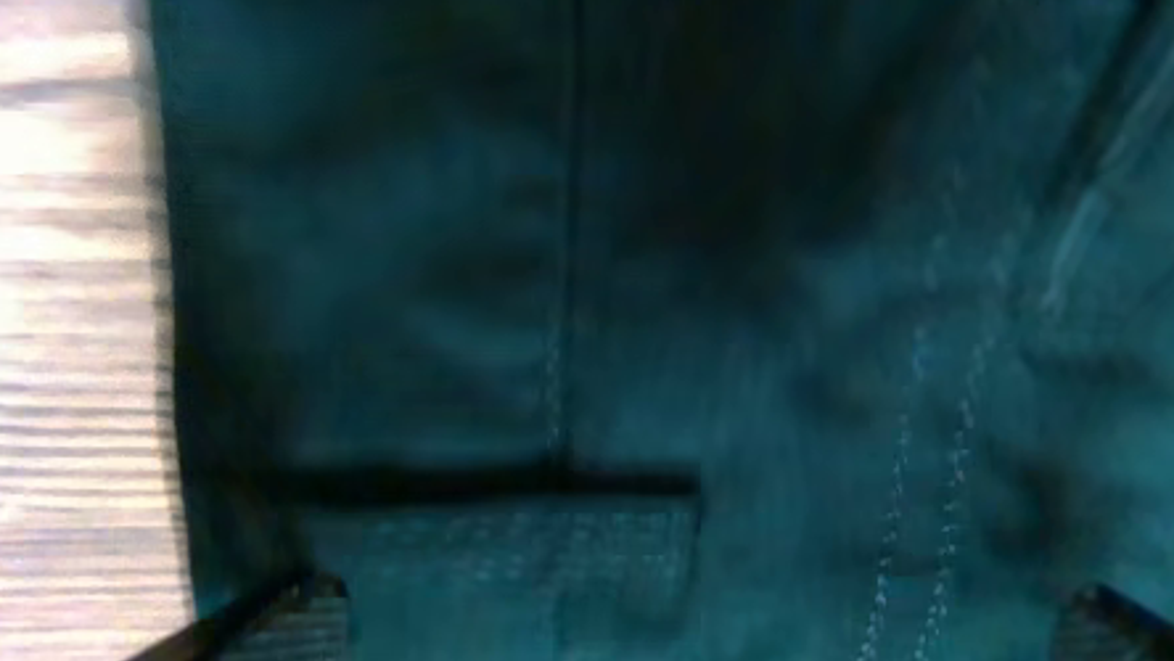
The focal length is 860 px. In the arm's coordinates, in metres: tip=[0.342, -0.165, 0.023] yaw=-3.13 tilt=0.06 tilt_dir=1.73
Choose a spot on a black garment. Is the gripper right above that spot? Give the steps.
Black garment: at (863, 228)
Going straight down, the gripper lands at: (695, 456)
Error right in the picture ≈ 0.019 m
Error up in the picture ≈ 0.035 m
Picture right, in the arm's axes = (cos(yaw), sin(yaw)) = (cos(-3.13), sin(-3.13)) = (-1.000, -0.012)
Picture up, in the arm's axes = (-sin(yaw), cos(yaw)) = (0.012, -1.000)
Move = error right * picture right + error up * picture up = 0.019 * (-1.000, -0.012) + 0.035 * (0.012, -1.000) = (-0.019, -0.035) m
New position = tip + move = (0.342, -0.165) + (-0.019, -0.035) = (0.323, -0.200) m
Distance to move = sqrt((-0.019)^2 + (-0.035)^2) = 0.040 m
Lined up (within 0.02 m)? 0.040 >= 0.02, so no
